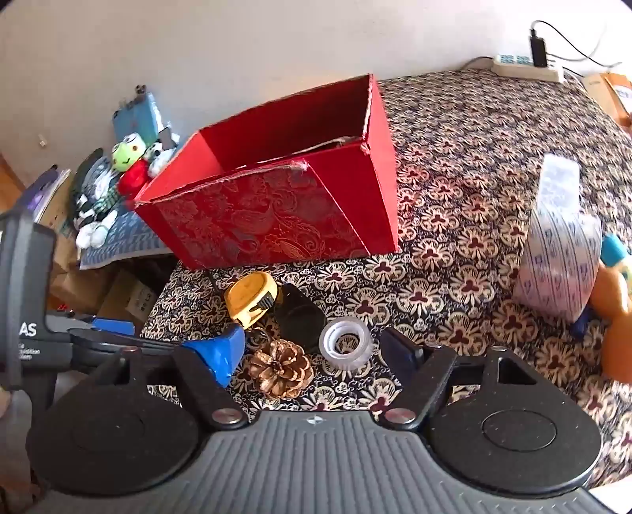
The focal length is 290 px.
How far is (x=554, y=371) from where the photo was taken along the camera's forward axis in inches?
5.88

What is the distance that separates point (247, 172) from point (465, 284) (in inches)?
8.05

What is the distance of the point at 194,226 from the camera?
11.64 inches

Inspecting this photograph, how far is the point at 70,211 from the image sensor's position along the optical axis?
0.794 metres

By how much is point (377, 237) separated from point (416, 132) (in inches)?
9.62

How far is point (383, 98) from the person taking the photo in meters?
0.529

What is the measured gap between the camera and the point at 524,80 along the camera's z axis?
1.348 feet

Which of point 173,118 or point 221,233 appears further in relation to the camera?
point 173,118

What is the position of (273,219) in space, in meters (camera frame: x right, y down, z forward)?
(-0.038, -0.034, 0.266)

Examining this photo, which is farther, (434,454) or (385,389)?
(385,389)

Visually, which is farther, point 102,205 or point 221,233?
point 102,205

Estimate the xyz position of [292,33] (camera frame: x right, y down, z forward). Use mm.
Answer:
(-56, -541, 561)

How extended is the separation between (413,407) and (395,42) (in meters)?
0.729

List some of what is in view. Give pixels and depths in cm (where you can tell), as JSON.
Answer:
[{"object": "pine cone", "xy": [281, 368], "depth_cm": 20.5}, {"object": "open-topped red brocade box", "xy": [269, 202], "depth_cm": 24.9}, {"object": "clear tape roll", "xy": [346, 342]}, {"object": "patterned package", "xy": [561, 245], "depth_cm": 13.8}, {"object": "yellow tape measure", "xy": [251, 297], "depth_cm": 26.6}, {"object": "power strip", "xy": [527, 67], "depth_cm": 39.0}]

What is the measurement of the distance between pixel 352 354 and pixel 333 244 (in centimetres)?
10.9

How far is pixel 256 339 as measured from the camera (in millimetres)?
266

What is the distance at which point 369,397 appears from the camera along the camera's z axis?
19.7 centimetres

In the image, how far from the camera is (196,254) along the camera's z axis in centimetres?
34.1
